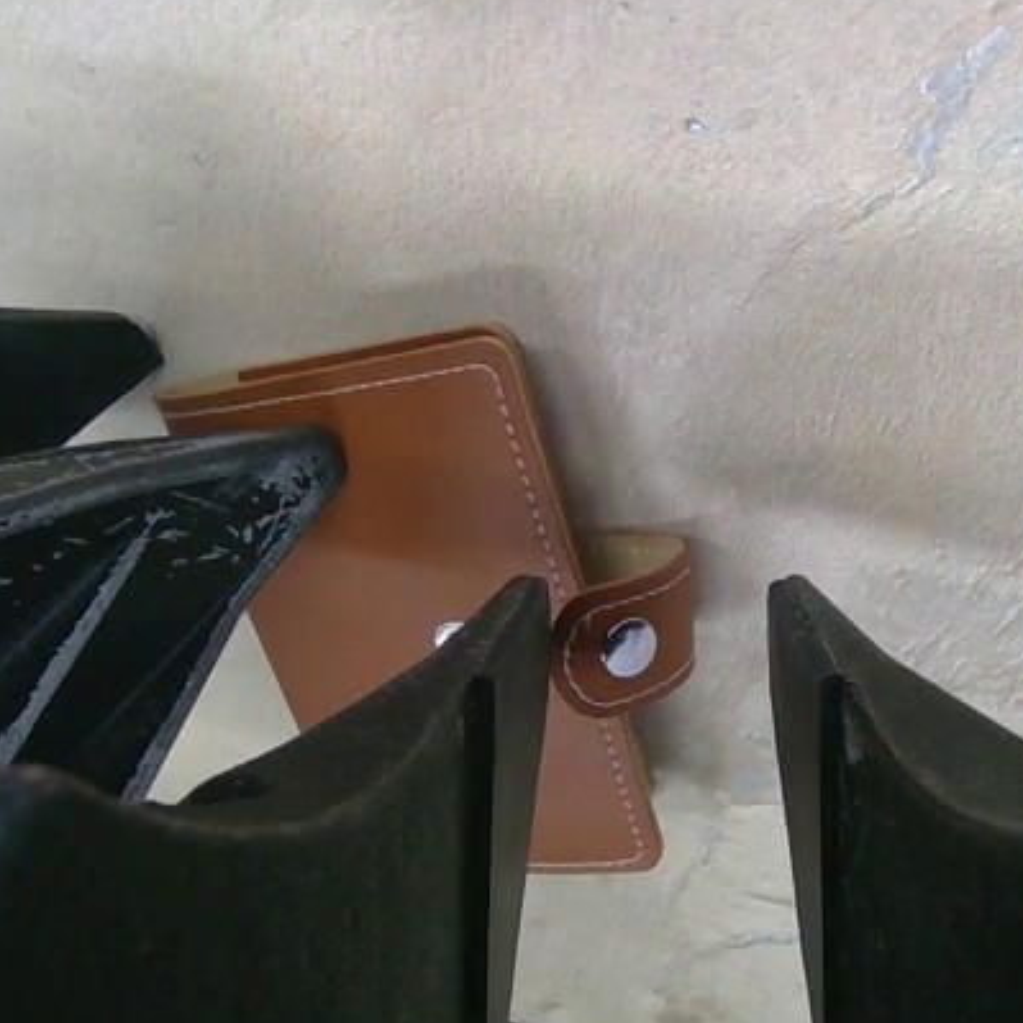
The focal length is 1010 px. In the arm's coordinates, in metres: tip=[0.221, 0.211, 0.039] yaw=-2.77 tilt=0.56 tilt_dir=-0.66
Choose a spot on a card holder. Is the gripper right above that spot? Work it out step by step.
Card holder: at (447, 508)
Going straight down, the gripper lands at: (711, 516)
Gap right in the picture ~ -0.042 m
Gap up in the picture ~ 0.002 m
Picture right, in the arm's axes = (cos(yaw), sin(yaw)) = (cos(-2.77), sin(-2.77)) = (-0.932, -0.363)
Picture up, in the arm's axes = (-sin(yaw), cos(yaw)) = (0.363, -0.932)
Move = gap right * picture right + gap up * picture up = -0.042 * (-0.932, -0.363) + 0.002 * (0.363, -0.932) = (0.040, 0.013) m
New position = tip + move = (0.221, 0.211) + (0.040, 0.013) = (0.261, 0.224) m
Length of the move = sqrt(0.040**2 + 0.013**2) = 0.042 m
Lined up (within 0.02 m)? 0.042 >= 0.02, so no
